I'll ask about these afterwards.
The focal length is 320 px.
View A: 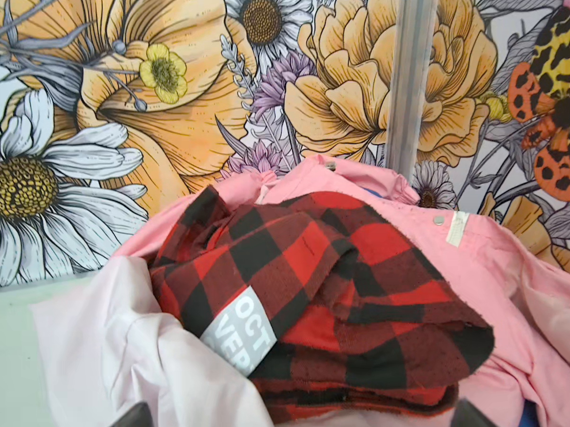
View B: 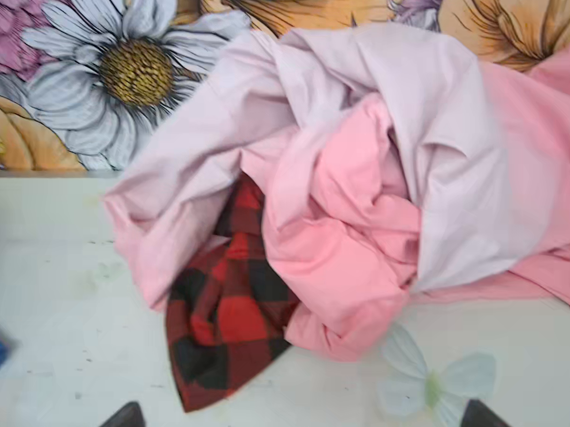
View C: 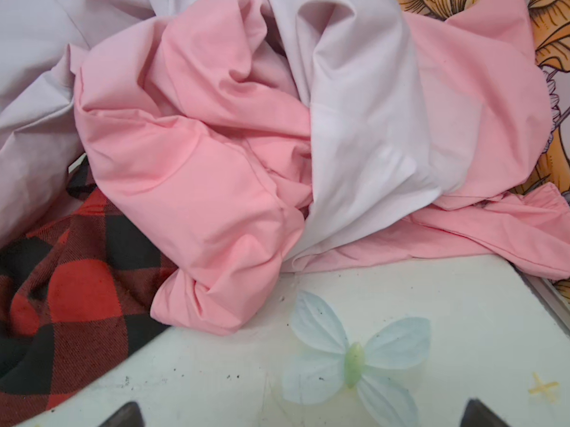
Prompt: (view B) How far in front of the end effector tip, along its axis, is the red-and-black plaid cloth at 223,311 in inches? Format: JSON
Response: {"value_in": 6.4}

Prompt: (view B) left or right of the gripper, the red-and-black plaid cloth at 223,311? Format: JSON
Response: {"value": "left"}

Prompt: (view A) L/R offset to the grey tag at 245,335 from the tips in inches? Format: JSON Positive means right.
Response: {"right_in": -1.6}

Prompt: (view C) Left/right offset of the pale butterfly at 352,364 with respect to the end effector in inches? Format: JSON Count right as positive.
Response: {"right_in": 1.4}

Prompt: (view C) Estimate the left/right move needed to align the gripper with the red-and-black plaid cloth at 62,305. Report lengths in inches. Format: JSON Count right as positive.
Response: {"right_in": -5.6}

